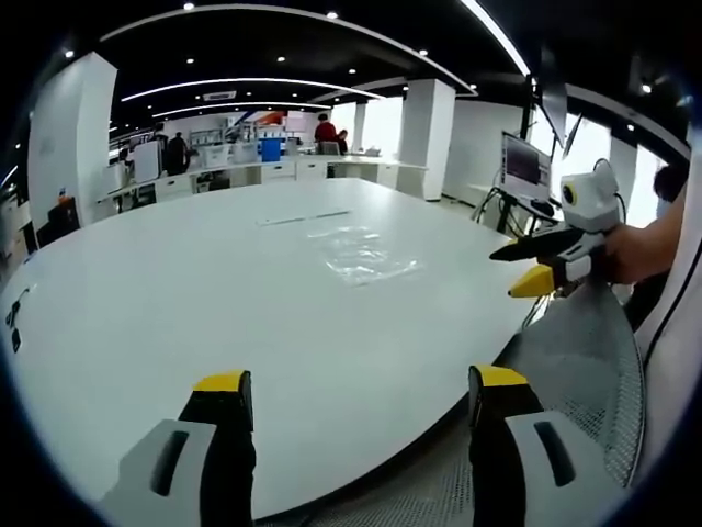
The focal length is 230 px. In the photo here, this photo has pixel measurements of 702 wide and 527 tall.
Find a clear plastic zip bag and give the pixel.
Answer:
[362,255]

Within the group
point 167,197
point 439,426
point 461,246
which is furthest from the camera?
point 167,197

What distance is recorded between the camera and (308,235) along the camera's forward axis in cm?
53.0

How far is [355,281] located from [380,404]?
0.217m

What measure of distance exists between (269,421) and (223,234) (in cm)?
47.1

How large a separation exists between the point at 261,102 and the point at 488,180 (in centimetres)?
638.7

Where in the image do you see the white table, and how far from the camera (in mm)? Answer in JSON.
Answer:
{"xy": [219, 298], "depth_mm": 306}

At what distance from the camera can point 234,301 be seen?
30.5cm

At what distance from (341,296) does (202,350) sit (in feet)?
0.696

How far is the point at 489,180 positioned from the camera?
3.918 meters

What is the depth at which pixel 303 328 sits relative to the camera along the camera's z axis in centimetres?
27.9

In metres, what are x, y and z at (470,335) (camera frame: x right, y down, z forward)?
(0.158, 0.100, 0.288)

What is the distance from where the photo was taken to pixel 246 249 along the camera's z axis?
44.6 centimetres

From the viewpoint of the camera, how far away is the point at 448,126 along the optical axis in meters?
3.705

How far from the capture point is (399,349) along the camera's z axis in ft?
0.860

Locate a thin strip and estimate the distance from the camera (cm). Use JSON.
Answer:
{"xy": [304, 217], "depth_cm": 63.7}

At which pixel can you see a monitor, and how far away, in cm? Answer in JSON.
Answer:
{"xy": [524, 167], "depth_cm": 71.4}

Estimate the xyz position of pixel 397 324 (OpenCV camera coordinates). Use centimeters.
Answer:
(5.4, 8.1, 30.2)

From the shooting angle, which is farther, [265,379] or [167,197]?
[167,197]

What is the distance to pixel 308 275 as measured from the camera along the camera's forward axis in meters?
0.388

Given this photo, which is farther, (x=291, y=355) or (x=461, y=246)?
(x=461, y=246)
